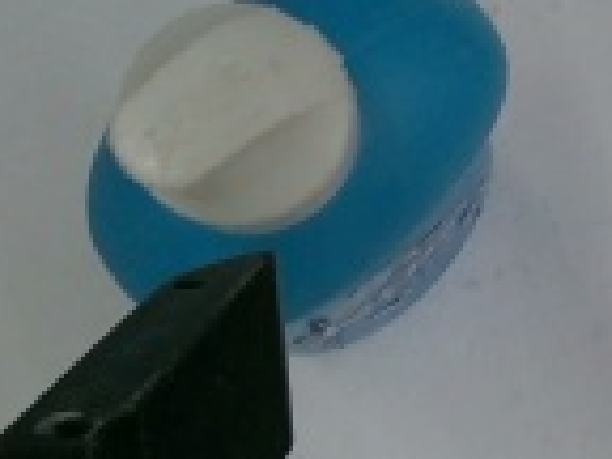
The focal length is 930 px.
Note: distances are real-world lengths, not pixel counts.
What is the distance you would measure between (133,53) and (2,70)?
0.145 ft

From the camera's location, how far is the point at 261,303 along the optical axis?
0.097m

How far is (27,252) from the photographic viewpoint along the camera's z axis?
1.117 feet

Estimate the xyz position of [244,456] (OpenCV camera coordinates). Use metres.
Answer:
(-0.005, 0.022, 0.091)

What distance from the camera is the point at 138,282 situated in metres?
0.170

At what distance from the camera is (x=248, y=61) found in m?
0.134

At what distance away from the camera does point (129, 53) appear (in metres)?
0.344

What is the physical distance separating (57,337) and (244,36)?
223 millimetres

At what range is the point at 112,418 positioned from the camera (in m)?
0.072

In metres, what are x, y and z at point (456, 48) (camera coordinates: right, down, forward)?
(0.028, -0.034, 0.171)

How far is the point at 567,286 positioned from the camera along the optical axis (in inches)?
12.24

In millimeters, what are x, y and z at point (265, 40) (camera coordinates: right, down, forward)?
(-5, -26, 135)

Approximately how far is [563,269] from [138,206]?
0.188 metres

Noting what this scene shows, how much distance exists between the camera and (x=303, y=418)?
12.57 inches

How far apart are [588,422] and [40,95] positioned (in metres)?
0.218

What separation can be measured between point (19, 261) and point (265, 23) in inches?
8.88

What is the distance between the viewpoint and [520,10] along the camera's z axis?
1.068 feet

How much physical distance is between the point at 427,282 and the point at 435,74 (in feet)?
0.468
